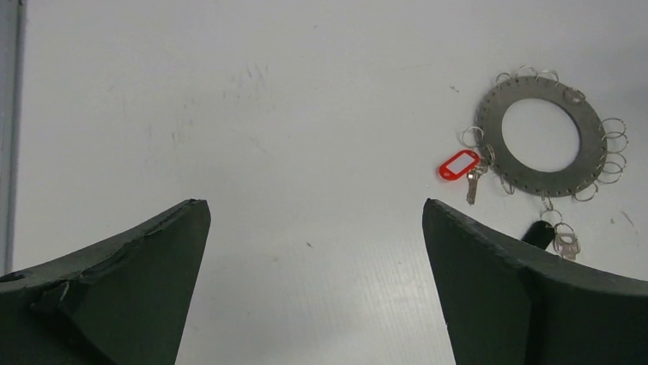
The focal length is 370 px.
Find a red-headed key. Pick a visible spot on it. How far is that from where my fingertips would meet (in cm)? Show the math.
Where the fingertips would meet: at (313, 208), depth ~ 14.9 cm
Red-headed key: at (463, 162), depth ~ 38.3 cm
Forward = object depth - fingertip depth = 38.3 - 14.9 = 23.4 cm
Right of the fingertips ~ 15.2 cm
Down from the fingertips ~ -1.8 cm
Straight-line distance = sqrt(forward**2 + right**2 + down**2) = sqrt(23.4**2 + 15.2**2 + (-1.8)**2) = 28.0 cm
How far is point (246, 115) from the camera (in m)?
0.41
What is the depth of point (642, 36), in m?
0.42
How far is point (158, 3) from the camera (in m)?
0.46
